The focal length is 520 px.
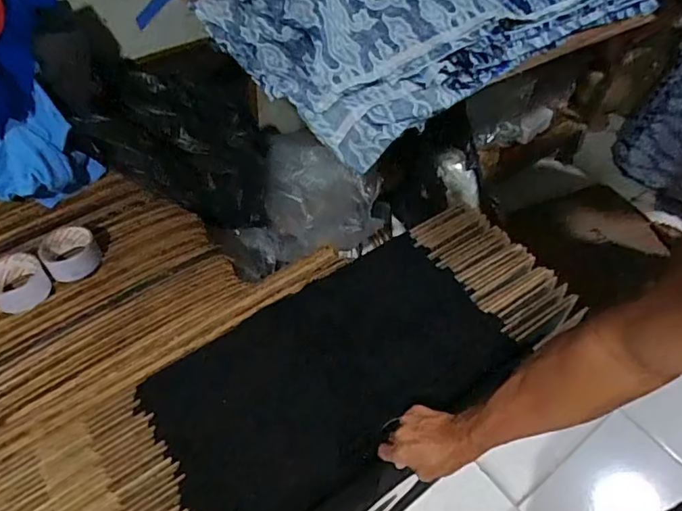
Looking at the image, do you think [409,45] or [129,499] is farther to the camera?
[409,45]

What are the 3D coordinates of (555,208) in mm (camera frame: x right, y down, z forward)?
(722, -159, 1783)

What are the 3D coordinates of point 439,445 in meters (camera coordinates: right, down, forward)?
(0.115, 0.222, 0.618)

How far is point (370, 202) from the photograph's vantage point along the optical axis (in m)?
1.097

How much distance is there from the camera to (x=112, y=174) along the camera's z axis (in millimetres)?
988

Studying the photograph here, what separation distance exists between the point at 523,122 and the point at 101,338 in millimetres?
1456

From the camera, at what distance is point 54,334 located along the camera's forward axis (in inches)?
30.14

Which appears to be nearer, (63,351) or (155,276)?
(63,351)

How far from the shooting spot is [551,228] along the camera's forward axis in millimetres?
1798

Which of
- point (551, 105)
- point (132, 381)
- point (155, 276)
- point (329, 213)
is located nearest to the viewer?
point (132, 381)

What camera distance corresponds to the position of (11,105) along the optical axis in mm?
869

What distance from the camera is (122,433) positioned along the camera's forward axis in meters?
0.672

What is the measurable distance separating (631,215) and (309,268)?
56.86 inches

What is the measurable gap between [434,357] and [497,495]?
648mm

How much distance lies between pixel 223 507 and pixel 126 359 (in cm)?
25.0

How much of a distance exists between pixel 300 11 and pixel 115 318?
0.528m

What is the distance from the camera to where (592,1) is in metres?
0.902

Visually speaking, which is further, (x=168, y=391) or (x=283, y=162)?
(x=283, y=162)

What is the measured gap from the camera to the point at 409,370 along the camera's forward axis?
2.505 ft

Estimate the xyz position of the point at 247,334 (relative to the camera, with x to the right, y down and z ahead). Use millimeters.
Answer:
(-138, 116, 761)

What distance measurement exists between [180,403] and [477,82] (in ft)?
2.003

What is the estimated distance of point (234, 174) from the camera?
1.089 m

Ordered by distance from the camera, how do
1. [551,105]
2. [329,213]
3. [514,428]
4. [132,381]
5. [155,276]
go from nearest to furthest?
[514,428] → [132,381] → [155,276] → [329,213] → [551,105]
